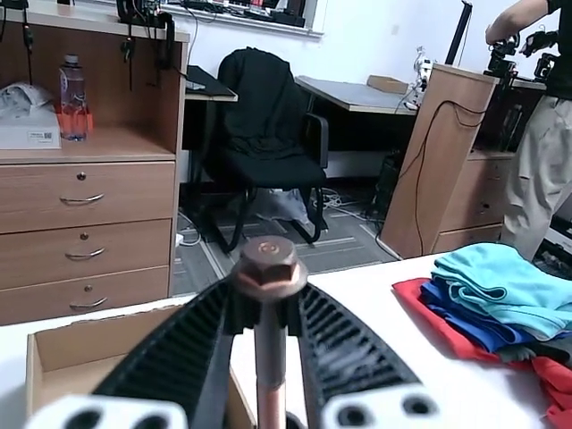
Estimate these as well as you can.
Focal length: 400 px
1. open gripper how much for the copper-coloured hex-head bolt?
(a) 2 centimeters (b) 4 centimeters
(a)
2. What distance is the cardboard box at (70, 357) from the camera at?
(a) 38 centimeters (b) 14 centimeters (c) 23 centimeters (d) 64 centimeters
(a)
